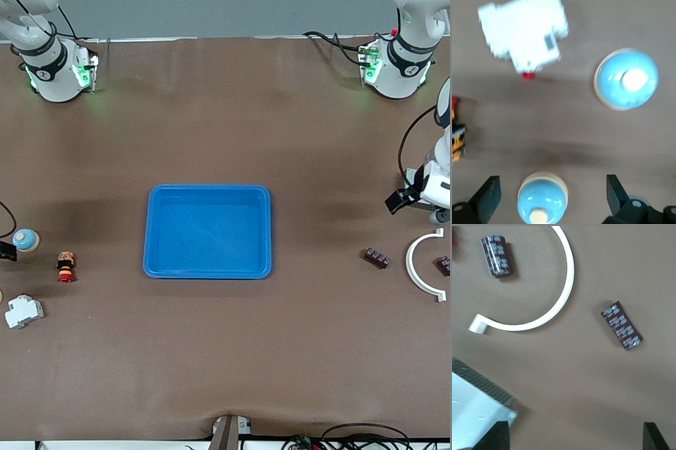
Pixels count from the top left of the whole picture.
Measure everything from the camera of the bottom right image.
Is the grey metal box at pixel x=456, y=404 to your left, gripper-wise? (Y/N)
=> Y
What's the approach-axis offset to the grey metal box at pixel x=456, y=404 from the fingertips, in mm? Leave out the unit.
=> 133
